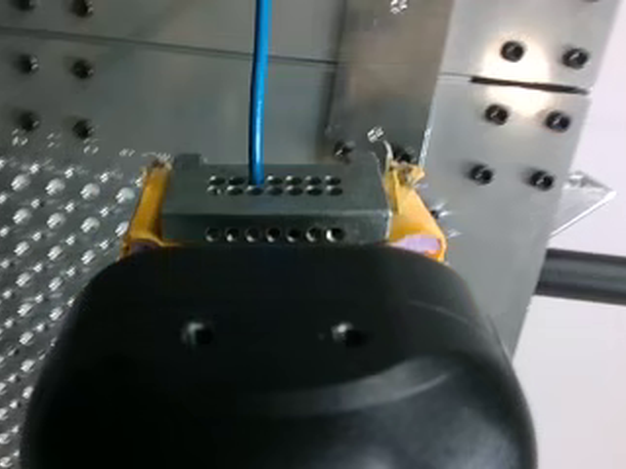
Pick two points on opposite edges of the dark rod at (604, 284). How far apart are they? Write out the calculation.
True size ≈ 2.7 cm
Endpoints: (603, 301), (608, 256)
Size in pixels = √((608 − 603)² + (301 − 256)²) = 45 px
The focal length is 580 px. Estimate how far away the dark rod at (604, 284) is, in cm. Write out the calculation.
Distance = focal length × true size / size in pixels = 580 × 2.7 / 45 = 34.8 cm
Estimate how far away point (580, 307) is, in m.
0.360
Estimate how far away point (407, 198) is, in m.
0.123
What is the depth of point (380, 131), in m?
0.300
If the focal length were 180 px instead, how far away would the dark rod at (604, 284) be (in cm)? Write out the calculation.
Distance = focal length × true size / size in pixels = 180 × 2.7 / 45 = 10.8 cm
